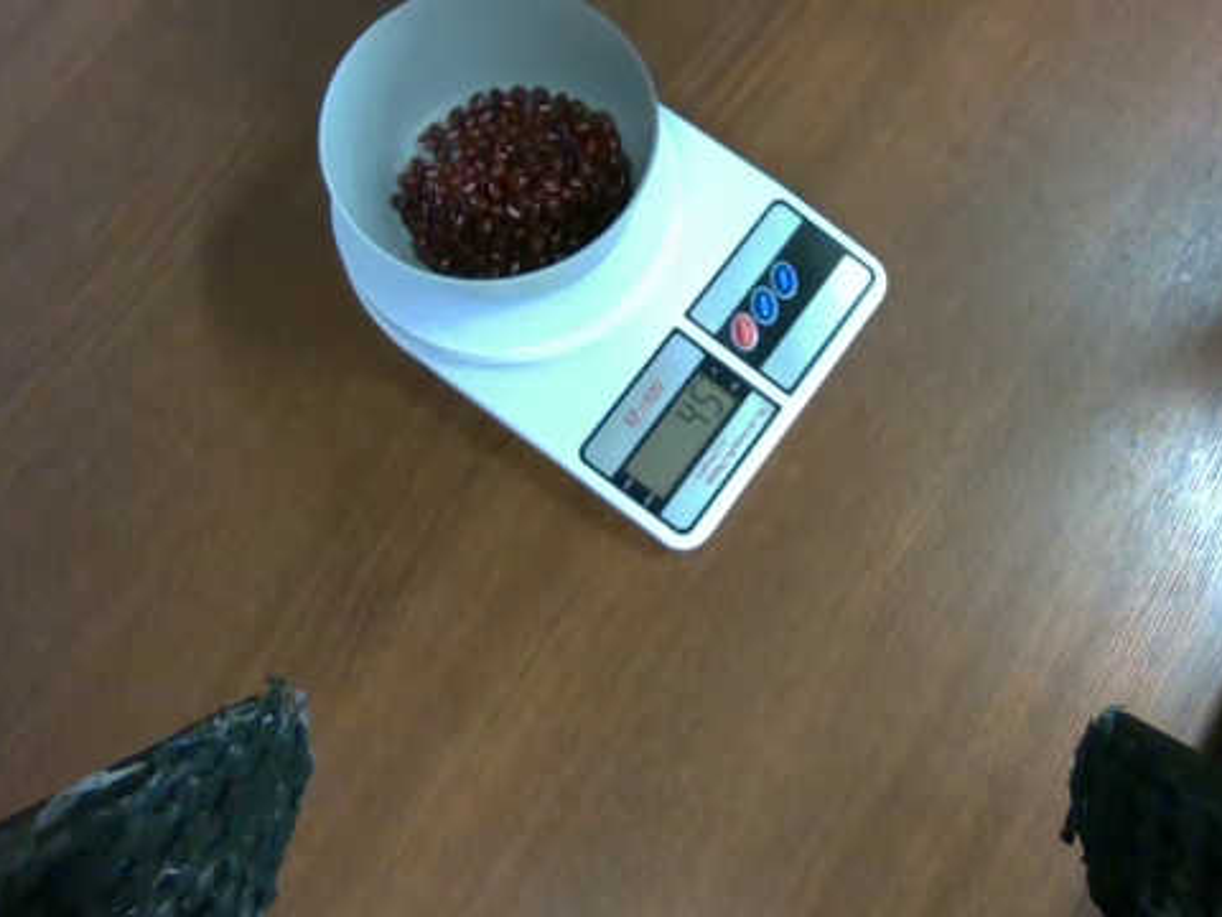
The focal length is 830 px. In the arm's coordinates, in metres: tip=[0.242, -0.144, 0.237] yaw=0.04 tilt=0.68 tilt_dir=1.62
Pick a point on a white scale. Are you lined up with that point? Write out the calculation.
White scale: pixel (785, 357)
Going straight down, the gripper lands at: (706, 676)
Error right in the image: about 0.032 m
Error up in the image: about 0.132 m
Image right, in the arm's axes = (cos(yaw), sin(yaw)) = (cos(0.04), sin(0.04)) = (0.999, 0.040)
Image up, in the arm's axes = (-sin(yaw), cos(yaw)) = (-0.040, 0.999)
Move = error right * image right + error up * image up = 0.032 * (0.999, 0.040) + 0.132 * (-0.040, 0.999) = (0.027, 0.133) m
New position = tip + move = (0.242, -0.144) + (0.027, 0.133) = (0.269, -0.011) m
Distance to move = sqrt(0.027^2 + 0.133^2) = 0.136 m
Lined up (within 0.02 m)? 0.136 >= 0.02, so no
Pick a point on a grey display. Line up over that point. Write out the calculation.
Grey display: pixel (709, 426)
Going straight down, the gripper lands at: (706, 676)
Error right in the image: about 0.000 m
Error up in the image: about 0.101 m
Image right, in the arm's axes = (cos(yaw), sin(yaw)) = (cos(0.04), sin(0.04)) = (0.999, 0.040)
Image up, in the arm's axes = (-sin(yaw), cos(yaw)) = (-0.040, 0.999)
Move = error right * image right + error up * image up = 0.000 * (0.999, 0.040) + 0.101 * (-0.040, 0.999) = (-0.004, 0.101) m
New position = tip + move = (0.242, -0.144) + (-0.004, 0.101) = (0.238, -0.043) m
Distance to move = sqrt((-0.004)^2 + 0.101^2) = 0.101 m
Already lined up (within 0.02 m)? 0.101 >= 0.02, so no
